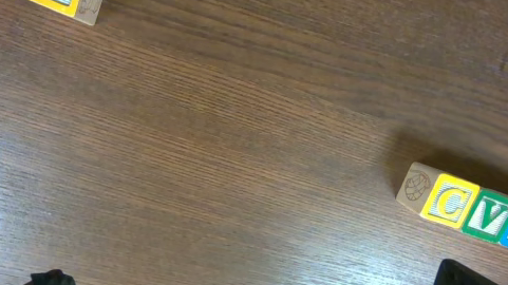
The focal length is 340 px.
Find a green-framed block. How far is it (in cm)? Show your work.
Pixel: (494, 207)
Opposite edges: (480, 237), (500, 194)
Apparent span = sqrt((500 - 480)^2 + (237 - 194)^2) = 47 px
Real span: about 3.0 cm
Depth = focal length * real span / apparent span = 340 * 3.0 / 47 = 21.7 cm
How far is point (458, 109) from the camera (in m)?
0.23
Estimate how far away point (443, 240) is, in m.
0.25
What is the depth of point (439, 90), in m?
0.22
